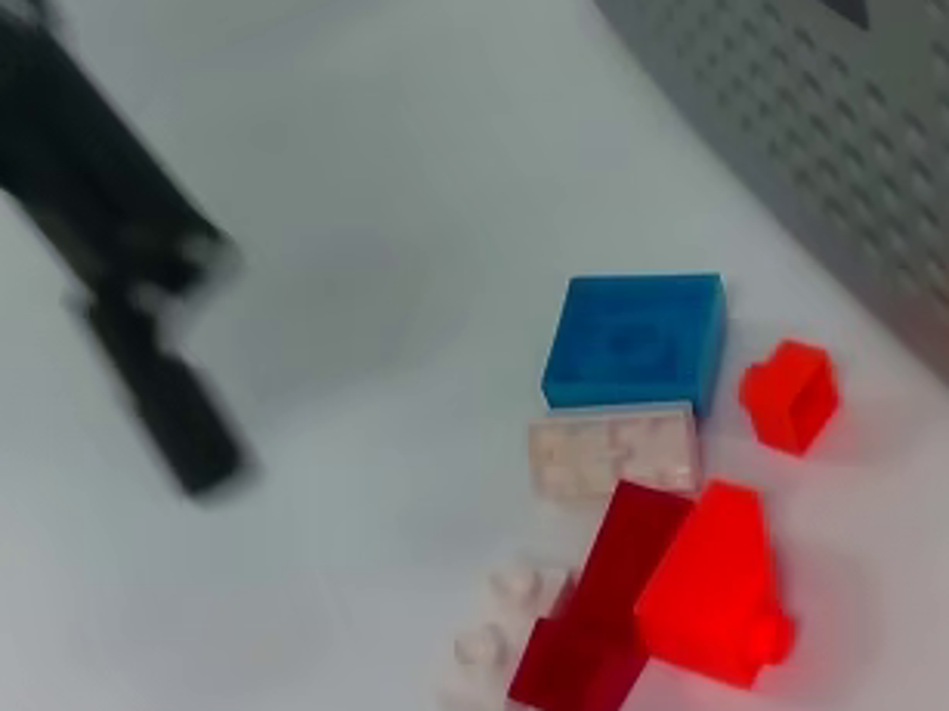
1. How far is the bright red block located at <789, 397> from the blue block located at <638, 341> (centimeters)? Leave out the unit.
3.7
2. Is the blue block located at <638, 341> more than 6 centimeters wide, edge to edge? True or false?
false
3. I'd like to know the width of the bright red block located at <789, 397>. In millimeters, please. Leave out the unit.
19
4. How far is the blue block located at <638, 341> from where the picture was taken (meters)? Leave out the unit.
0.382
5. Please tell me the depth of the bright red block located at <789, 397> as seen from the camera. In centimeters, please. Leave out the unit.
35.2
